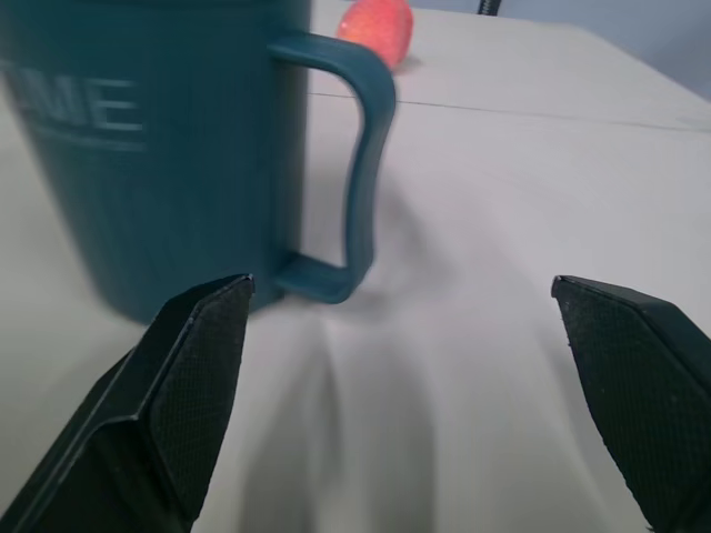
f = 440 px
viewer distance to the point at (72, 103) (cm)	9
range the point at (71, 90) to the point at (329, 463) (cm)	10
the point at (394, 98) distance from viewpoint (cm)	12
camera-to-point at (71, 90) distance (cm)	9
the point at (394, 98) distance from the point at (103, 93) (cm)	7
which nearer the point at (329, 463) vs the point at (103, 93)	point at (103, 93)
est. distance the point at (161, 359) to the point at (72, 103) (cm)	6
